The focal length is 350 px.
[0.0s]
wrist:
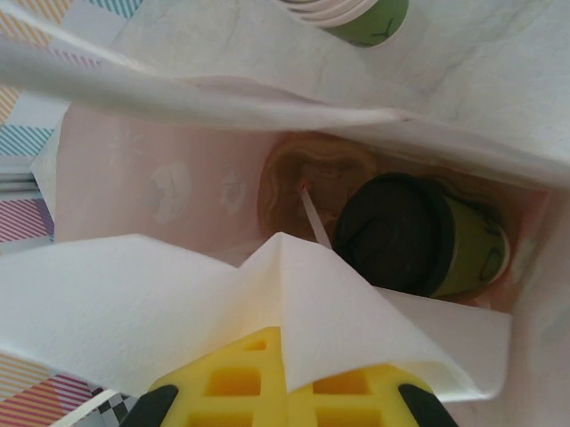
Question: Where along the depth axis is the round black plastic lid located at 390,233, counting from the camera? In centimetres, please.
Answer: 21.8

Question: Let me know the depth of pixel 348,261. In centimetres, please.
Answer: 24.1

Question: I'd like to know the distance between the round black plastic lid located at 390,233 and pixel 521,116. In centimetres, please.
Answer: 17.5

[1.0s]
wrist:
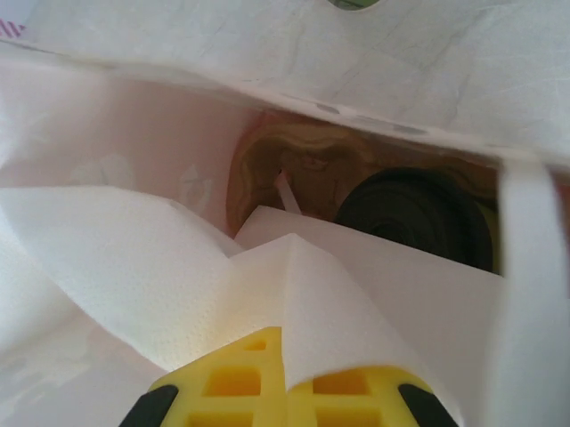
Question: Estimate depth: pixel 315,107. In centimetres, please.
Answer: 31.0

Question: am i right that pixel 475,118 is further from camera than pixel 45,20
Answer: no

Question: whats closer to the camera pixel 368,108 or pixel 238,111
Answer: pixel 368,108

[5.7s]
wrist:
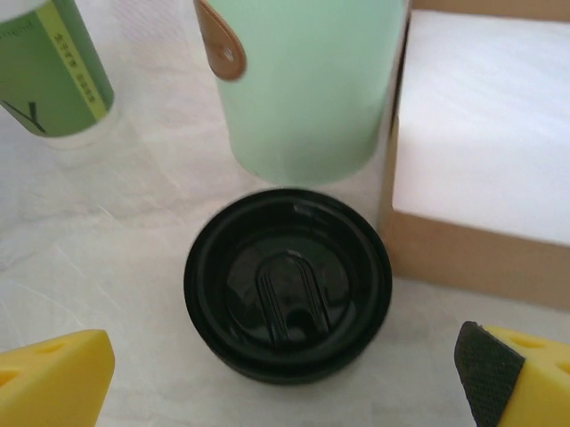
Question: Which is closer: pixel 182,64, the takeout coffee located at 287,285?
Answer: takeout coffee located at 287,285

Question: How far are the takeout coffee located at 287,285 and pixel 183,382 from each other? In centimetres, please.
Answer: 6.6

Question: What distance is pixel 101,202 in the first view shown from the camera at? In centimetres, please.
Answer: 18.5

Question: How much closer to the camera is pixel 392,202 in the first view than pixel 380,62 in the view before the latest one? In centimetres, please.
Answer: 6.2

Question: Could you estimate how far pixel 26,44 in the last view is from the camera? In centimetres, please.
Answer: 19.0

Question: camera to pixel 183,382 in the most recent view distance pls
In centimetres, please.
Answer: 16.2

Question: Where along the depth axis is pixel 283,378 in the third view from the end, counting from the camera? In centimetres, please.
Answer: 6.7

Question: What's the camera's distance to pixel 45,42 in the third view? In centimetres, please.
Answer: 19.6

